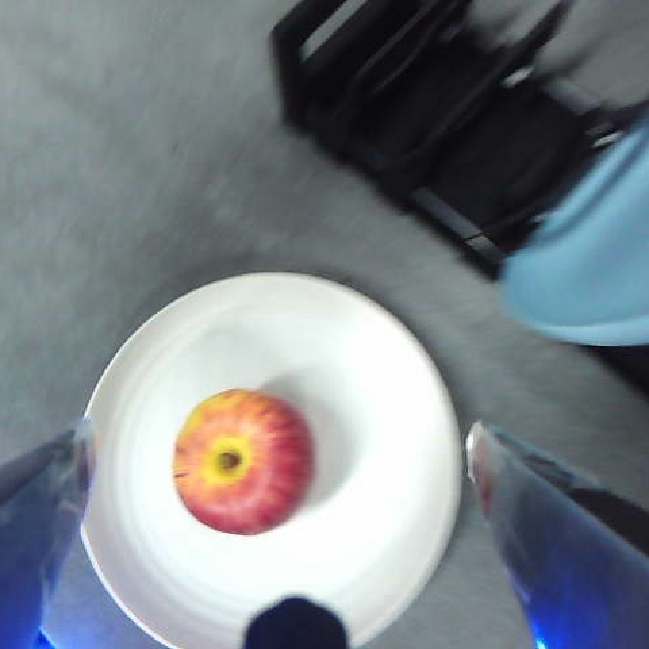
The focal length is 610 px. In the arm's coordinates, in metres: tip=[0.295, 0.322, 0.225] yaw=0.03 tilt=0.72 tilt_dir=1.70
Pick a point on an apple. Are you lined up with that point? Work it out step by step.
Apple: pixel (244, 445)
Where the gripper would land, going straight down: (310, 494)
Gap right in the image: about -0.029 m
Gap up in the image: about 0.020 m
Image right, in the arm's axes = (cos(yaw), sin(yaw)) = (cos(0.03), sin(0.03)) = (1.000, 0.030)
Image up, in the arm's axes = (-sin(yaw), cos(yaw)) = (-0.030, 1.000)
Move = gap right * image right + gap up * image up = -0.029 * (1.000, 0.030) + 0.020 * (-0.030, 1.000) = (-0.030, 0.019) m
New position = tip + move = (0.295, 0.322) + (-0.030, 0.019) = (0.265, 0.341) m
Distance to move = sqrt((-0.030)^2 + 0.019^2) = 0.036 m
Lined up (within 0.02 m)? 0.036 >= 0.02, so no
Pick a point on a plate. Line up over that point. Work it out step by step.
Plate: pixel (300, 338)
Where the gripper would land, going straight down: (310, 494)
Gap right in the image: about -0.006 m
Gap up in the image: about 0.089 m
Image right, in the arm's axes = (cos(yaw), sin(yaw)) = (cos(0.03), sin(0.03)) = (1.000, 0.030)
Image up, in the arm's axes = (-sin(yaw), cos(yaw)) = (-0.030, 1.000)
Move = gap right * image right + gap up * image up = -0.006 * (1.000, 0.030) + 0.089 * (-0.030, 1.000) = (-0.009, 0.089) m
New position = tip + move = (0.295, 0.322) + (-0.009, 0.089) = (0.286, 0.411) m
Distance to move = sqrt((-0.009)^2 + 0.089^2) = 0.089 m
Lined up before the move (within 0.02 m)? 0.089 >= 0.02, so no
